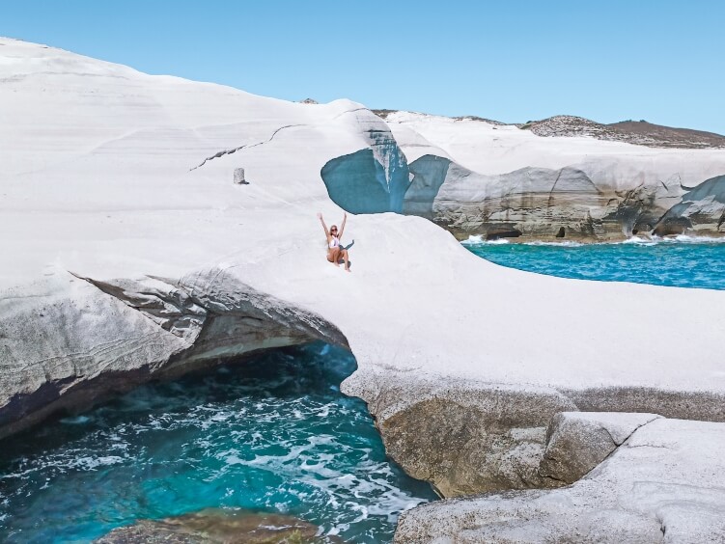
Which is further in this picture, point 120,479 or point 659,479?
point 120,479

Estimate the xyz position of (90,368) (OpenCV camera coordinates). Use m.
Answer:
(-3.52, 1.25, 8.89)

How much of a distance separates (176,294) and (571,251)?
21224mm

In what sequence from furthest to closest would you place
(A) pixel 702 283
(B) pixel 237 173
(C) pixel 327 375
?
(A) pixel 702 283 > (B) pixel 237 173 > (C) pixel 327 375

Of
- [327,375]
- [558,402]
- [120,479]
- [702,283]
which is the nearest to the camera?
[558,402]

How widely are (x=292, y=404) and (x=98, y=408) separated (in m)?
2.76

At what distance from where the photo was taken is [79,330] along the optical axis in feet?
29.1

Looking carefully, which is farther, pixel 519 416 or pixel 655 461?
pixel 519 416

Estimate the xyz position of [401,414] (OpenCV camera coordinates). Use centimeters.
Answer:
(40, 147, 712)

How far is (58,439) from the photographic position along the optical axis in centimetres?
886

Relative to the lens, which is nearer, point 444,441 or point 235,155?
point 444,441

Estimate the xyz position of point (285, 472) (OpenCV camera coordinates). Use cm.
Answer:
(-94, 245, 840)

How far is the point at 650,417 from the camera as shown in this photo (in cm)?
630

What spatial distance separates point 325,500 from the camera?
7734mm

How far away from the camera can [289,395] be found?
35.6 ft

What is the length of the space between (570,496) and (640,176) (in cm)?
2717

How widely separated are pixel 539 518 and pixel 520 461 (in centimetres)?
164

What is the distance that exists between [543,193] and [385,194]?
12.7 meters

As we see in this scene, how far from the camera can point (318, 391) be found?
435 inches

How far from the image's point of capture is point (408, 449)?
23.7 feet

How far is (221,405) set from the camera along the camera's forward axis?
34.0ft

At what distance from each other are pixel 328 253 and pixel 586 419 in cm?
498

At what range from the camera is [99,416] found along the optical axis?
959cm
